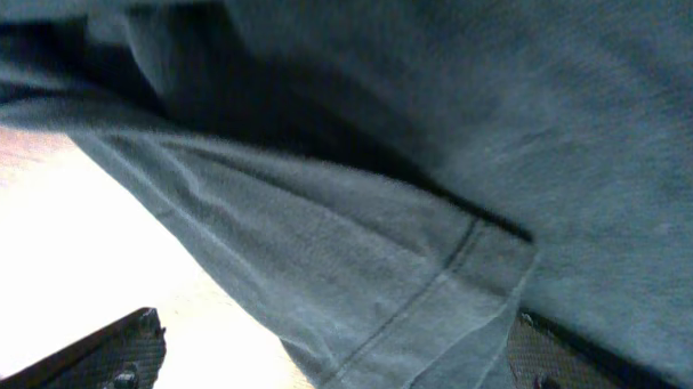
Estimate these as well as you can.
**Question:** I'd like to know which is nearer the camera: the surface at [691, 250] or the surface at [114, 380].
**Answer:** surface at [114, 380]

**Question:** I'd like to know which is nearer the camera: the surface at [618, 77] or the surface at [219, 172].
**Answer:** surface at [618, 77]

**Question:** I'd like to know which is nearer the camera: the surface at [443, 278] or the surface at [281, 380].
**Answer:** surface at [443, 278]

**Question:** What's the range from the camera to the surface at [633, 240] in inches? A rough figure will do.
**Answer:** 5

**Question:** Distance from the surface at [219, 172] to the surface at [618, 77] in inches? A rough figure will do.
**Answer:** 6

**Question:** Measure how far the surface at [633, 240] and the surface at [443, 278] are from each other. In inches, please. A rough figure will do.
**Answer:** 3

